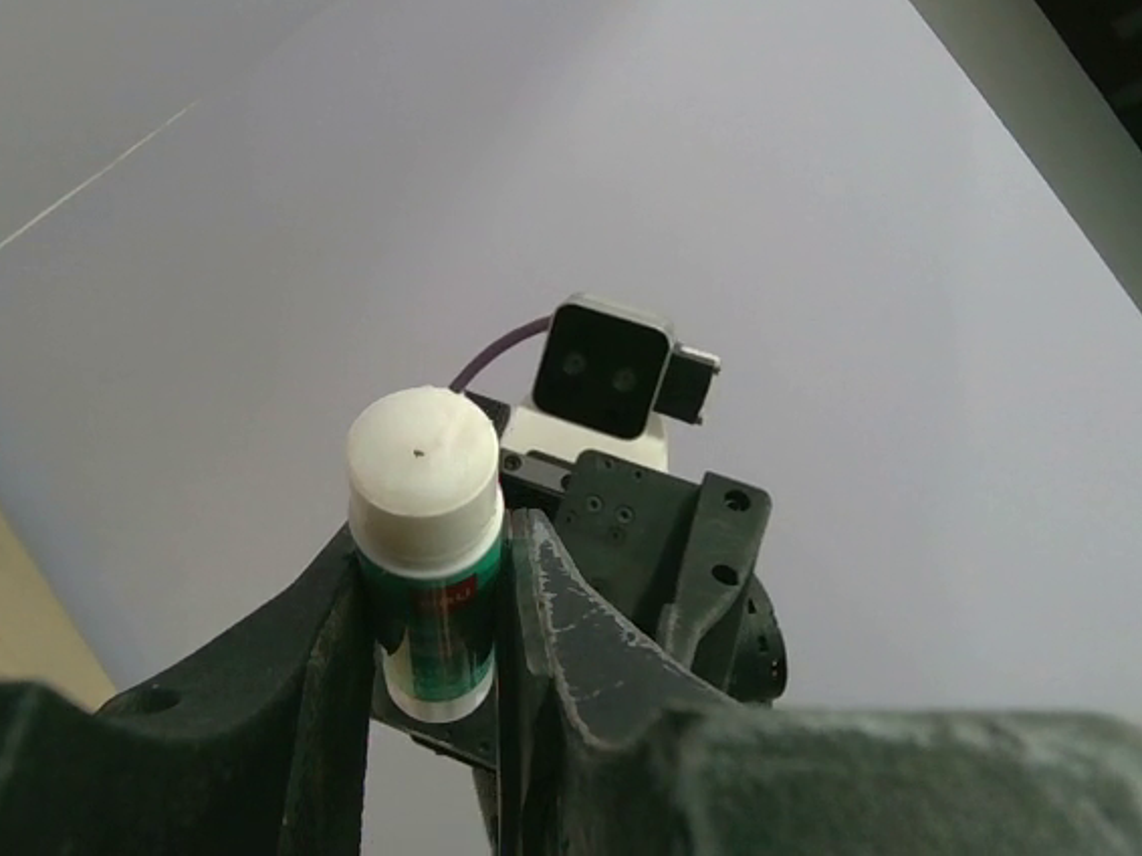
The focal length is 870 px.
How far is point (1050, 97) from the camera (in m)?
2.245
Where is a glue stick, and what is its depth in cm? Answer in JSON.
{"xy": [424, 441], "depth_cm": 10.1}
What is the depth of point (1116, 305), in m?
0.744
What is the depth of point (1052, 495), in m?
0.746
